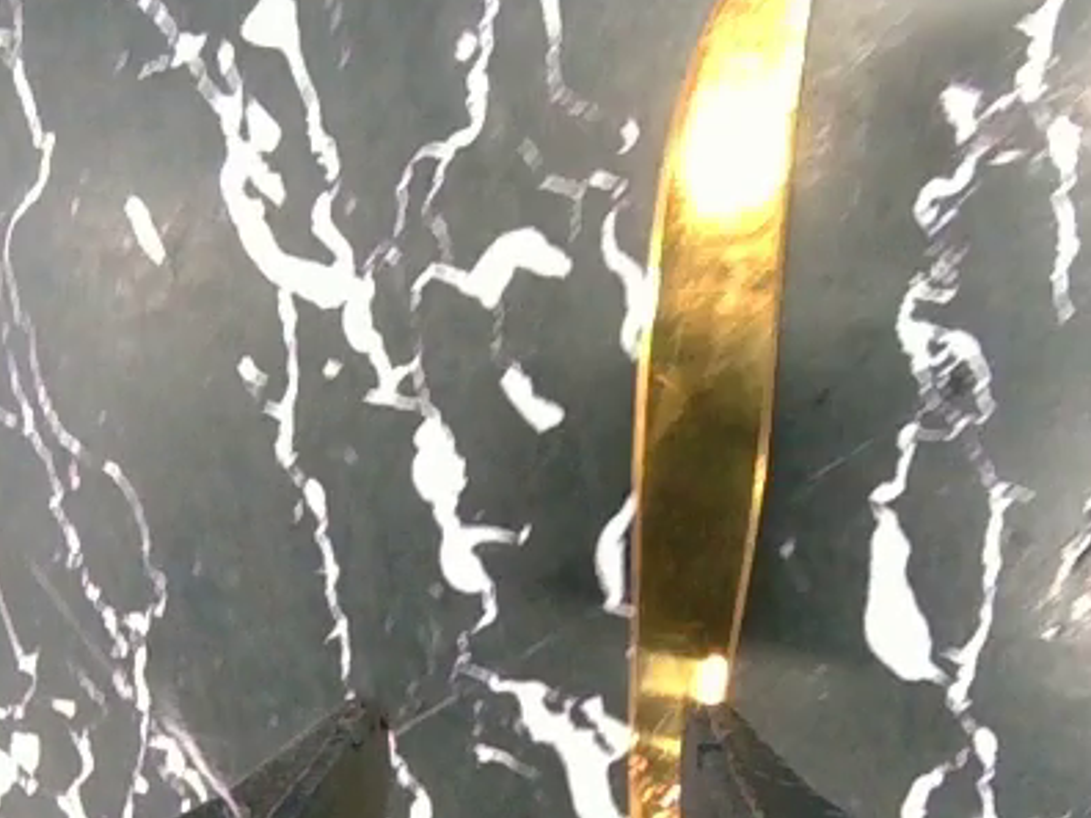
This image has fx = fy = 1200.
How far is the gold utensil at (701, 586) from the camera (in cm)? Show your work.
Physical size ≈ 1.8 cm
Opposite edges: (633, 580), (746, 590)
Size in the image = √((746 − 633)² + (590 − 580)²) = 113 px
Distance from the camera = focal length × physical size / size in the image = 1200 × 1.8 / 113 = 19.1 cm
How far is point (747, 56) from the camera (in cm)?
16.1
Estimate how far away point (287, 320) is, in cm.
19.1
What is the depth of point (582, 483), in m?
0.188
